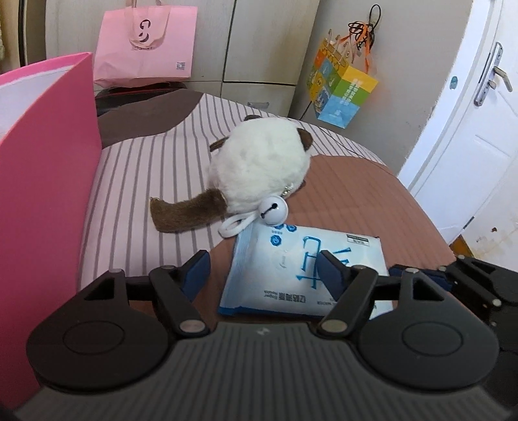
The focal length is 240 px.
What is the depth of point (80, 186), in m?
0.15
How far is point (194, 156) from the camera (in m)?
0.24
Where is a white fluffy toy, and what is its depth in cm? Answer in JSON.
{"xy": [261, 163], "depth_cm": 16.3}
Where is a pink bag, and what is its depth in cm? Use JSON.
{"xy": [144, 46], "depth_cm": 55.4}
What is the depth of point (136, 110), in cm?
32.6
